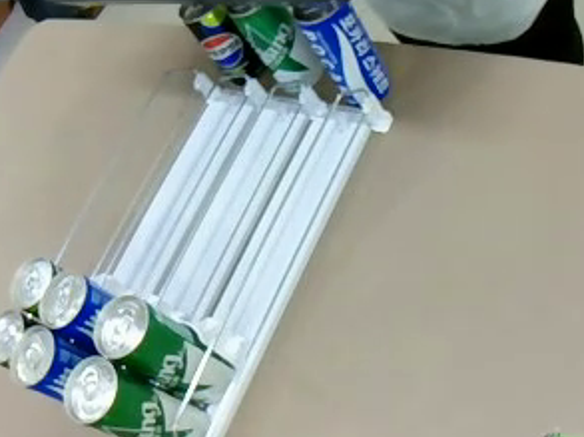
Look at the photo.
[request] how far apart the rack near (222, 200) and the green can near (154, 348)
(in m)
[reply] ~0.237 m
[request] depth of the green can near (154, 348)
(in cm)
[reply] ~52.6 cm
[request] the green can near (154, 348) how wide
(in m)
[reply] ~0.053 m
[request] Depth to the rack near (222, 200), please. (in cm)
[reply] ~73.0 cm
